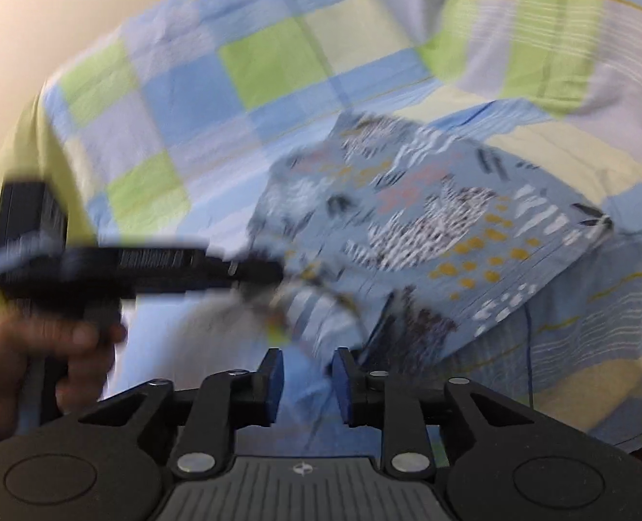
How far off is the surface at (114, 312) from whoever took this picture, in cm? 20.9
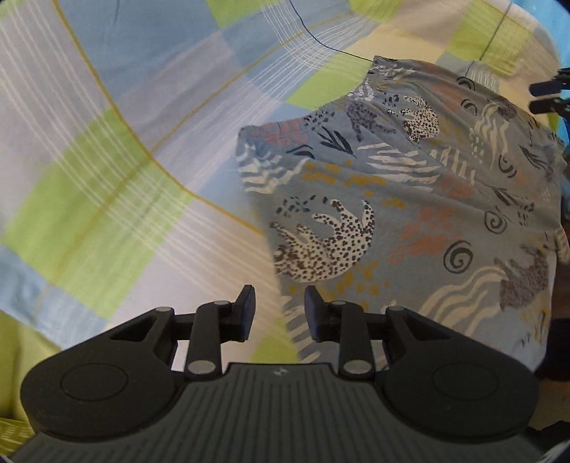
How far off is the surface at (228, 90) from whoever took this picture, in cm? 29.7
